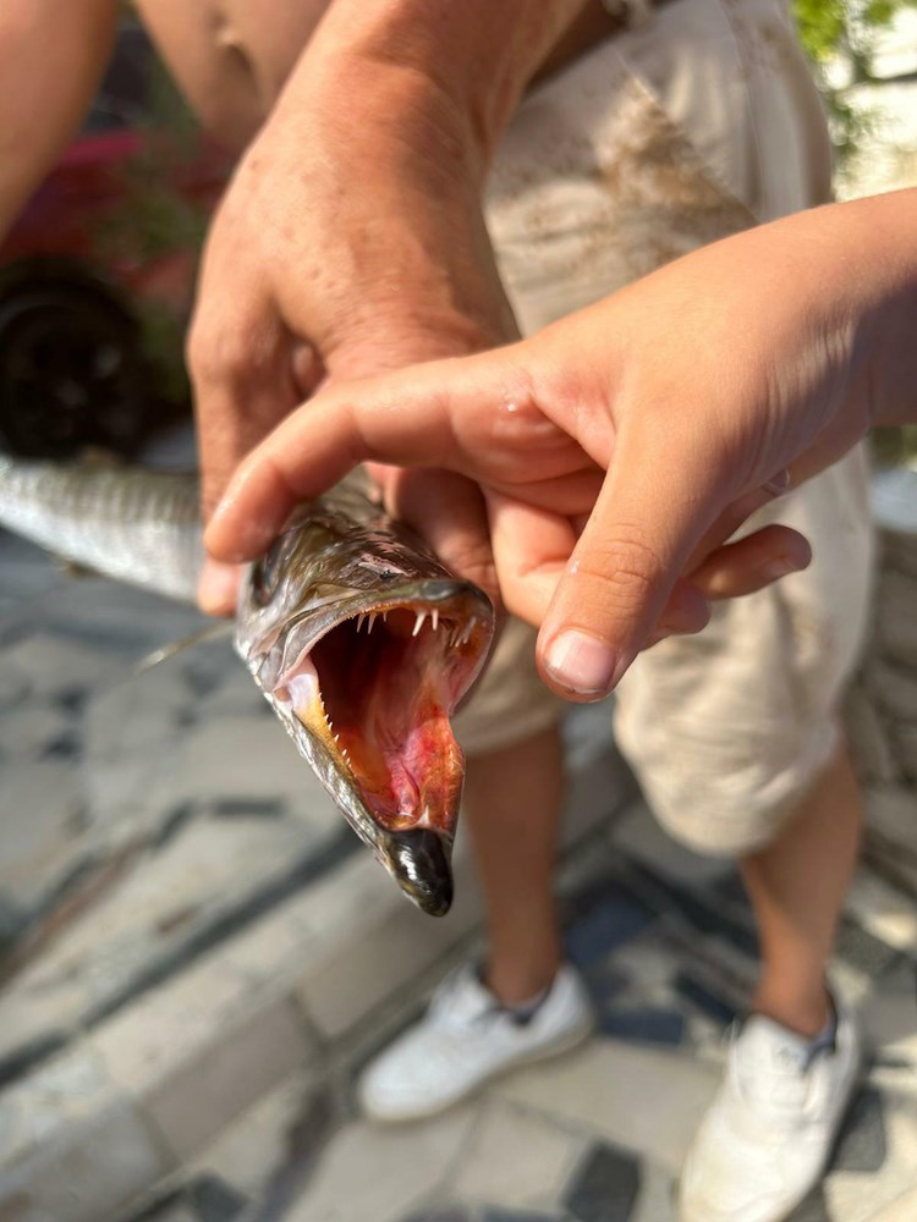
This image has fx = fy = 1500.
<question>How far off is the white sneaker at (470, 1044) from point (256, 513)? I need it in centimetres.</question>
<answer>63.0 cm</answer>
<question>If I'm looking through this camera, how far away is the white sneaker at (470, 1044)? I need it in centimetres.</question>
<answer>132.2 cm</answer>
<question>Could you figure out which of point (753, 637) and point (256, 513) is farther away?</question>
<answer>Point (753, 637)</answer>
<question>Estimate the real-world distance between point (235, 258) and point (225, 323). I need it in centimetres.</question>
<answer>4.1 cm</answer>
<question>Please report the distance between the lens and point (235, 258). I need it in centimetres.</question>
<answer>92.6 cm</answer>
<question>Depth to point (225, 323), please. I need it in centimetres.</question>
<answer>92.5 cm</answer>
